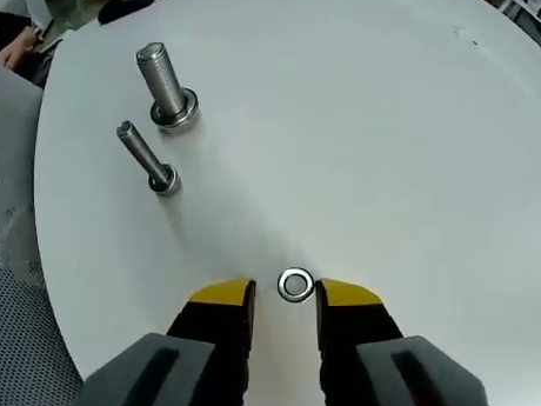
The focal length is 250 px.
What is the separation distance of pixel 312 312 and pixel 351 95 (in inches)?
6.48

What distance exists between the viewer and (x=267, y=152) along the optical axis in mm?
165

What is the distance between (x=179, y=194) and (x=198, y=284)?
59mm

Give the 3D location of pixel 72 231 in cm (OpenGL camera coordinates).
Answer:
(-15.0, -2.7, -14.4)

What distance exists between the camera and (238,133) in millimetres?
171

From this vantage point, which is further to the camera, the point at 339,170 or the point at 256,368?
the point at 339,170

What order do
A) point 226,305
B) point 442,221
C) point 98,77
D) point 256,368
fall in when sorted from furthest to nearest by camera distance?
point 98,77
point 442,221
point 256,368
point 226,305

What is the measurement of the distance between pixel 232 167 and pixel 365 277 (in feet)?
0.353

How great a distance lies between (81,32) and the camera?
282 mm

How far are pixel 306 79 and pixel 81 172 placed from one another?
208 millimetres

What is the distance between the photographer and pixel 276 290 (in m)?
0.132

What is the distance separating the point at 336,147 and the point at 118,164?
164mm

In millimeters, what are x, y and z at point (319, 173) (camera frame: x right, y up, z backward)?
(32, 19, -158)

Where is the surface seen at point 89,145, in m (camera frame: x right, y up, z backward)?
(-0.160, 0.045, -0.173)

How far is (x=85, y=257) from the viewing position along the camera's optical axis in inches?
5.42

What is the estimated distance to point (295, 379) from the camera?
113 millimetres

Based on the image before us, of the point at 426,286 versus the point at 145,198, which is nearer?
the point at 426,286

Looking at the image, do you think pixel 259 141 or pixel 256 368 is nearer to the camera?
pixel 256 368

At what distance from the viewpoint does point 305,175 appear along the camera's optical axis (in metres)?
0.158

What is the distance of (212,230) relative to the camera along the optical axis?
0.146 m

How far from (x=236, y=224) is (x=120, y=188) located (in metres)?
0.092

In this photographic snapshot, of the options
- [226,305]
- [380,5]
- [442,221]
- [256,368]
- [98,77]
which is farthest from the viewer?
[380,5]

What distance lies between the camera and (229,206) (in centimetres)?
15.1
